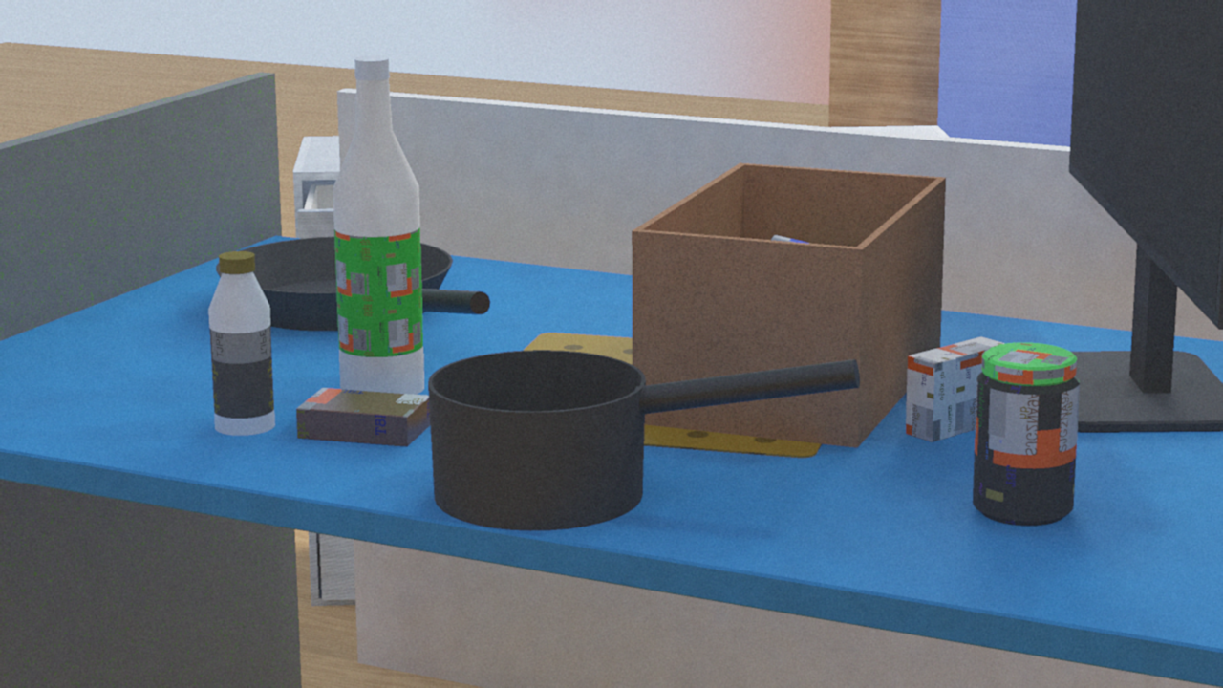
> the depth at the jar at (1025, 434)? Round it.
6 ft
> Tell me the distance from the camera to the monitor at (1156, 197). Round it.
7 ft
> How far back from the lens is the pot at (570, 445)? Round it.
6 ft
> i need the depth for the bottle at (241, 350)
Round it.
7 ft
